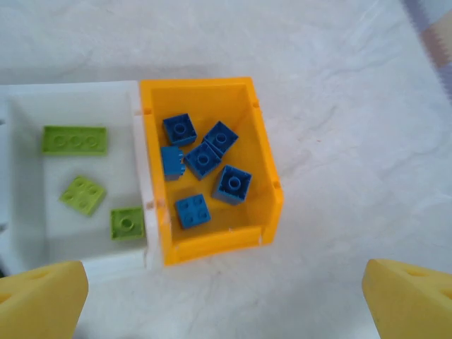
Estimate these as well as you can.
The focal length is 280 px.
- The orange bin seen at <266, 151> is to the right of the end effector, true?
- yep
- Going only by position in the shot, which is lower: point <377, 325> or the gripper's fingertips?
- point <377, 325>
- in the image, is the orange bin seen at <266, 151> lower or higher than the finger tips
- higher
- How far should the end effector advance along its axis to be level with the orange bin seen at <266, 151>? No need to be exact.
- about 8 inches
